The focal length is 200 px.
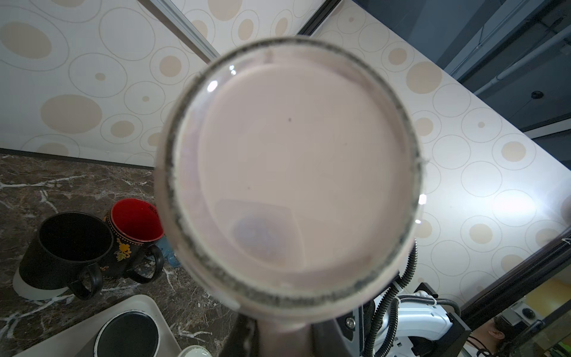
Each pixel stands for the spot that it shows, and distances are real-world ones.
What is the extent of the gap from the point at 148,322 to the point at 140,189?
42.2cm

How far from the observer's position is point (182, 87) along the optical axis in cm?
61.2

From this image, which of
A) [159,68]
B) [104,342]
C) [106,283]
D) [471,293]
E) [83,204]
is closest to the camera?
[104,342]

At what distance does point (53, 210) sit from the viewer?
0.39m

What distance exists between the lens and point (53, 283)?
28.8 centimetres

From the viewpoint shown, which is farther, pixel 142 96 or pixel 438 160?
pixel 438 160

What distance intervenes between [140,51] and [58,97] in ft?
0.63

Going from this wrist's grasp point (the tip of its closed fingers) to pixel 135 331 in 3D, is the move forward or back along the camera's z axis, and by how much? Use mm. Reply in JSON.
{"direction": "forward", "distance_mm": 185}

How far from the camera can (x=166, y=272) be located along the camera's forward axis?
488mm

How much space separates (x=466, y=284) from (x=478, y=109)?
1.678ft

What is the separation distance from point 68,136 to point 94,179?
11.4cm

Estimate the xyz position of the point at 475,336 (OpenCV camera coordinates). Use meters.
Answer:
(0.546, 0.416, 0.564)

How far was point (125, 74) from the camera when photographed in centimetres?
48.8

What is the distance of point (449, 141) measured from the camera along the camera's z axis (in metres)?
0.64

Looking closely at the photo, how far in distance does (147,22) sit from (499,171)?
1.01 meters

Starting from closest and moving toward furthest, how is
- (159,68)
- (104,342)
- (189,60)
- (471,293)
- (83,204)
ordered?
(104,342), (83,204), (159,68), (189,60), (471,293)

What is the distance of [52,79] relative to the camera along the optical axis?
1.330 feet

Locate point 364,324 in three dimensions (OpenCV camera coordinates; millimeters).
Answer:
(69, 114, 168)

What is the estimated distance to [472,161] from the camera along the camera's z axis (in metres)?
0.62

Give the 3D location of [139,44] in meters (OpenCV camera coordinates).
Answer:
(-0.334, -0.292, 0.463)

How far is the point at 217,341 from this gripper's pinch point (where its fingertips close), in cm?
50.2

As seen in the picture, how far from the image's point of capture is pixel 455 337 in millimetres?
350

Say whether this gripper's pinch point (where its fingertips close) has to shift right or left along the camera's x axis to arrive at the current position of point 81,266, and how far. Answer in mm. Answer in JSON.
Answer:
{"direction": "left", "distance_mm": 292}

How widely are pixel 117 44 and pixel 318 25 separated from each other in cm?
65.7

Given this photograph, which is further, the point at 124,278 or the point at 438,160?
the point at 438,160

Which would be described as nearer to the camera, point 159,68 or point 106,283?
point 106,283

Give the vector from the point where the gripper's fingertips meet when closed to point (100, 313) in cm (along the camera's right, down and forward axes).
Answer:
(-30.9, 16.1, 24.3)
